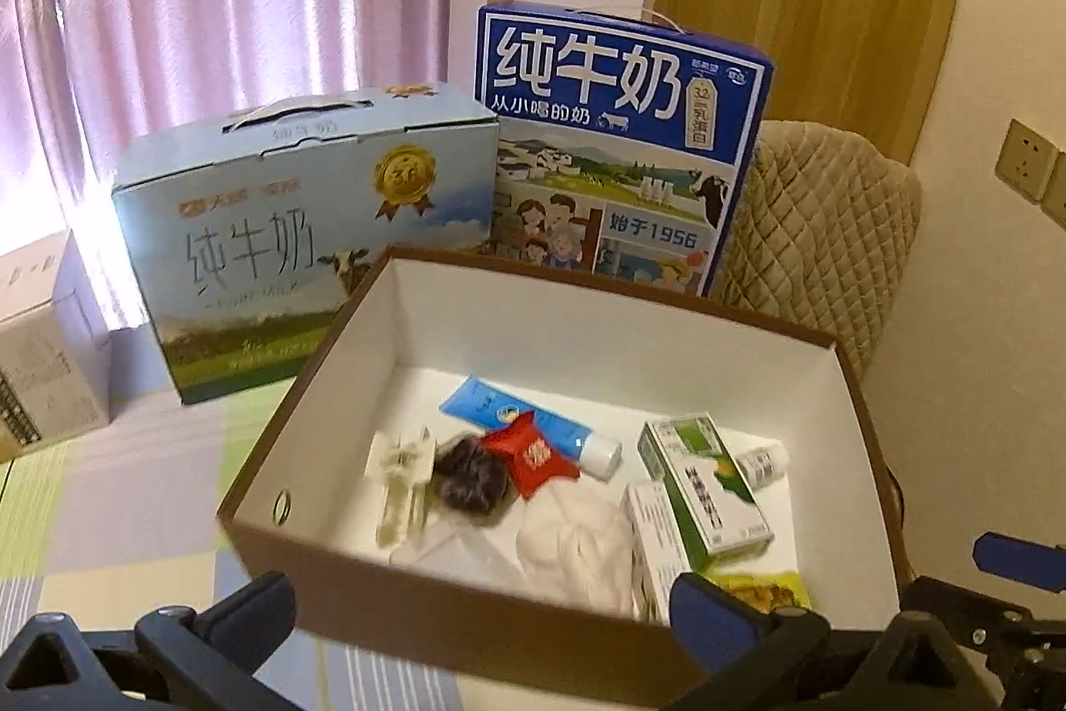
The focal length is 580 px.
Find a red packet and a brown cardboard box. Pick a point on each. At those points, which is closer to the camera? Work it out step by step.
Red packet: at (531, 457), depth: about 38.5 cm
Brown cardboard box: at (612, 356), depth: about 42.5 cm
Depths: 38.5 < 42.5
Closer: red packet
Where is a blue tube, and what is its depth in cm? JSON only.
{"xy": [480, 404], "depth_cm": 44.9}
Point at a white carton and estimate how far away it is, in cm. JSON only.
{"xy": [646, 501], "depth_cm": 35.3}
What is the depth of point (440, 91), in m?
0.40
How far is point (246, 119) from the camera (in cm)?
36.2
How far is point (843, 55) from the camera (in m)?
0.47
